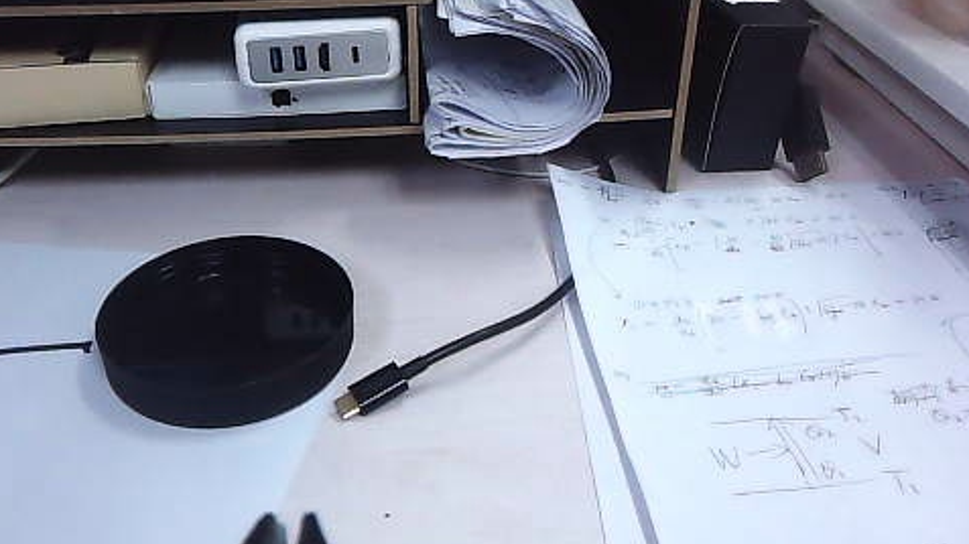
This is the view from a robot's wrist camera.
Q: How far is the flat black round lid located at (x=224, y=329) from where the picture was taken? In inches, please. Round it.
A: 14 in.
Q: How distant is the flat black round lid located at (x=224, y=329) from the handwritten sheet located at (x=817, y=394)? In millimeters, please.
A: 221 mm.
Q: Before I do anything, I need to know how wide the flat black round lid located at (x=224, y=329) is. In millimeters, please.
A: 96 mm.
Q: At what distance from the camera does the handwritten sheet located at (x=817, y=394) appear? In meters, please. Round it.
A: 0.33 m.
